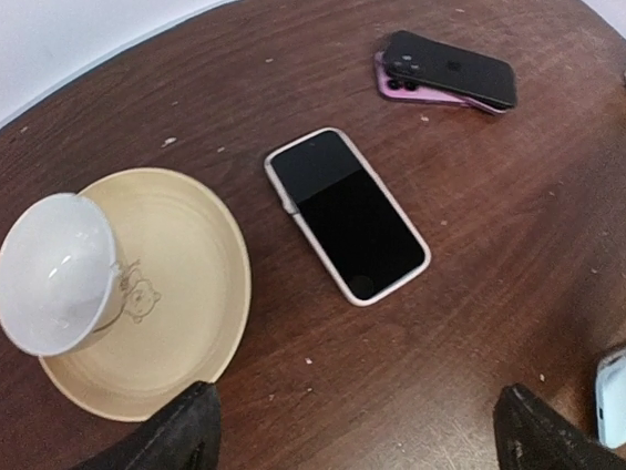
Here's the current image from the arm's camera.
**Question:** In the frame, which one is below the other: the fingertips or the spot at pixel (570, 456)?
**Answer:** the spot at pixel (570, 456)

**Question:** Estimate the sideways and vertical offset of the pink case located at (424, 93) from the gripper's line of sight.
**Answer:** right 6.8 cm / up 5.0 cm

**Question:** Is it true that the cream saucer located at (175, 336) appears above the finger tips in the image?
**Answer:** yes

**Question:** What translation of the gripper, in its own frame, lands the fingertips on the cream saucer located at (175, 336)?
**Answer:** left 13.8 cm / down 10.0 cm / forward 12.7 cm

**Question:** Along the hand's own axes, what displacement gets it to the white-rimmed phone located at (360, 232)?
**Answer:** right 0.2 cm / down 4.7 cm / forward 20.0 cm

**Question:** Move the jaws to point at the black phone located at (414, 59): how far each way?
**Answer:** right 5.9 cm / up 8.6 cm

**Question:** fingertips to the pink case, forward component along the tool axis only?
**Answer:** ~32.3 cm

